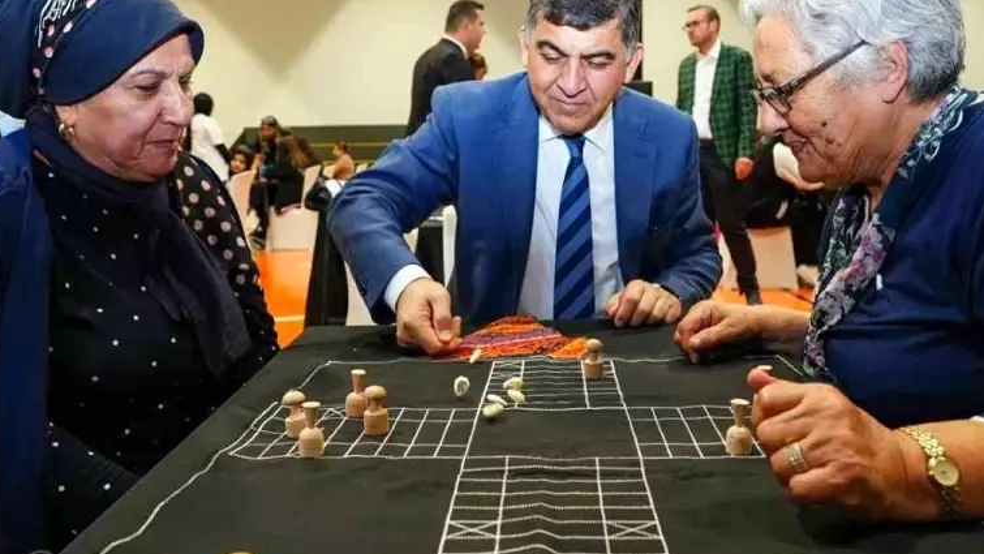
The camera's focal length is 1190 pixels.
1. So which is further, the floral patterned scarf or the woman with navy headscarf at pixel 61,282?
the woman with navy headscarf
2. Give the 3D distance separating the woman with navy headscarf at pixel 61,282 and the black game cloth at pixel 518,486.
about 68.8cm
